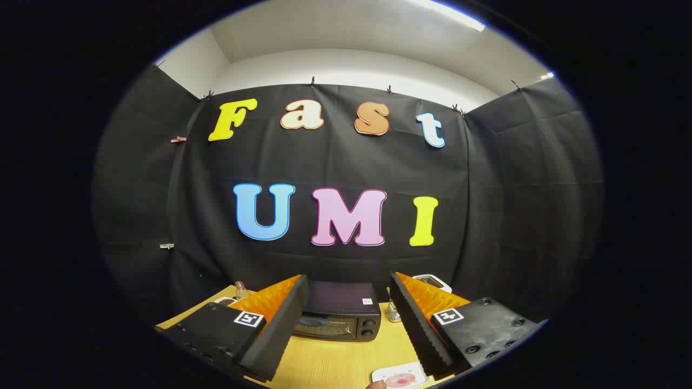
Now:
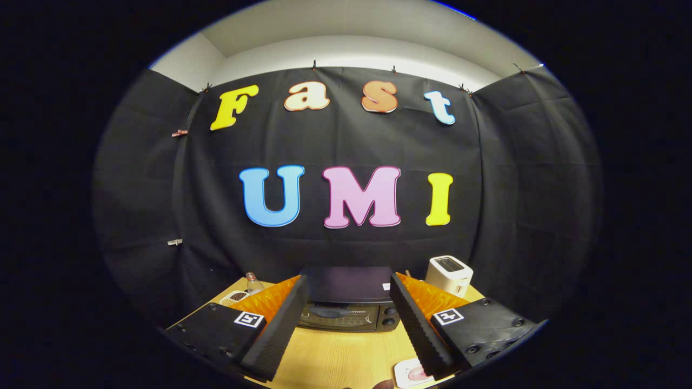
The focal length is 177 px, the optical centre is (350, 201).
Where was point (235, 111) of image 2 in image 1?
[234, 124]
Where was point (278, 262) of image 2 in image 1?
[265, 274]
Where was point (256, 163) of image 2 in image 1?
[250, 179]
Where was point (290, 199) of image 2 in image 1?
[280, 216]
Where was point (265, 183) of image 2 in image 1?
[257, 199]
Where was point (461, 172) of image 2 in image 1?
[448, 195]
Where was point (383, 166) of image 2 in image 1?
[370, 189]
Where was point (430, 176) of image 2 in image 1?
[416, 199]
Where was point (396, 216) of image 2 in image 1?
[380, 237]
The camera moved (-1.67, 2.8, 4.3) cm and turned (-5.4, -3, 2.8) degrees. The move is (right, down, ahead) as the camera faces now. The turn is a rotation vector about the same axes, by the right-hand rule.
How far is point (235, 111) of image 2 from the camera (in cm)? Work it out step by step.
In image 1: (234, 124)
Lens distortion: too large to triangulate
Depth by eye ~ 72.8 cm
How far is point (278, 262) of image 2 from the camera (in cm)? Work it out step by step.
In image 1: (265, 274)
Lens distortion: too large to triangulate
Depth by eye ~ 76.7 cm
